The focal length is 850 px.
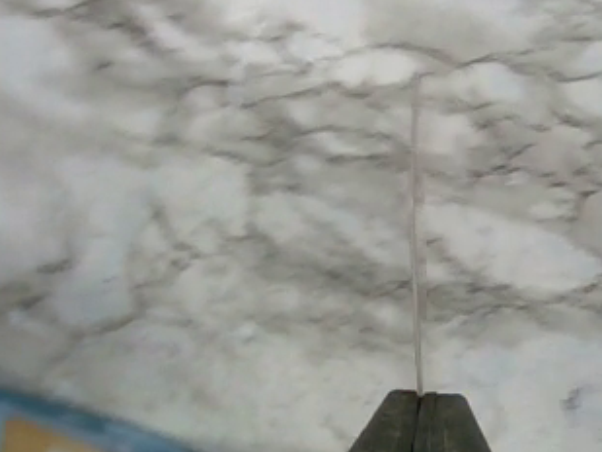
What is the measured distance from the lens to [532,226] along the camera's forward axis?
1.022 ft

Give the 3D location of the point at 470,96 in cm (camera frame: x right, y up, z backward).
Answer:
(6.4, 4.9, -31.9)

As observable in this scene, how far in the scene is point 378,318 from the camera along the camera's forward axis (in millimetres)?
330

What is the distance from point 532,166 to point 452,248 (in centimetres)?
4.3

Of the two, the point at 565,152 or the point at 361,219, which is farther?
the point at 361,219

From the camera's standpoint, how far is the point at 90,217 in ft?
1.21

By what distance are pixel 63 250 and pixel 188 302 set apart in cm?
5.8

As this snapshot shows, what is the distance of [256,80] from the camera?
345mm

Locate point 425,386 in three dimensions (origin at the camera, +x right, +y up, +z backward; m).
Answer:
(0.049, -0.063, -0.324)

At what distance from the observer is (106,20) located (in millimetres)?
365

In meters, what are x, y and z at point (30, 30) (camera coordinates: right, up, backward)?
(-0.106, 0.078, -0.375)

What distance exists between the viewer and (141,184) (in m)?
0.36

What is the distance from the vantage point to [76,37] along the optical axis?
36.9 centimetres

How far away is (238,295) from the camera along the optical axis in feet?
1.14

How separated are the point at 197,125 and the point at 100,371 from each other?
109 millimetres

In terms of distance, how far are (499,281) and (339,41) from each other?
0.11 metres

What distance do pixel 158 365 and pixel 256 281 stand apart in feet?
0.18

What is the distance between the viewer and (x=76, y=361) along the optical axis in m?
0.37

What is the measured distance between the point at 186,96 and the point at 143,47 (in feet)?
0.09

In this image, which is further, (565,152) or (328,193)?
(328,193)
